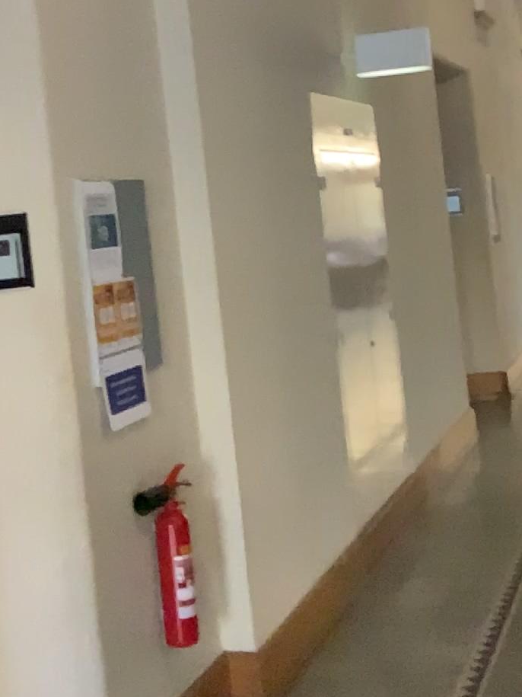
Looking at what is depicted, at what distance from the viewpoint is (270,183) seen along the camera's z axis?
15.3ft

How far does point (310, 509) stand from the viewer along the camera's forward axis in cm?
484

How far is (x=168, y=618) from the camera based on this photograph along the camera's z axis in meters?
3.73

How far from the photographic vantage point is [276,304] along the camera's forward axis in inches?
183

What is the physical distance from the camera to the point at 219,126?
425 cm

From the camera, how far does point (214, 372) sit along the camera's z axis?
4.17m

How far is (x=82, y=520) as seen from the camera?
11.1 feet

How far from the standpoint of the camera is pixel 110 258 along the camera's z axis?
3.53m

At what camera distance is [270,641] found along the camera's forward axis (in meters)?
4.34
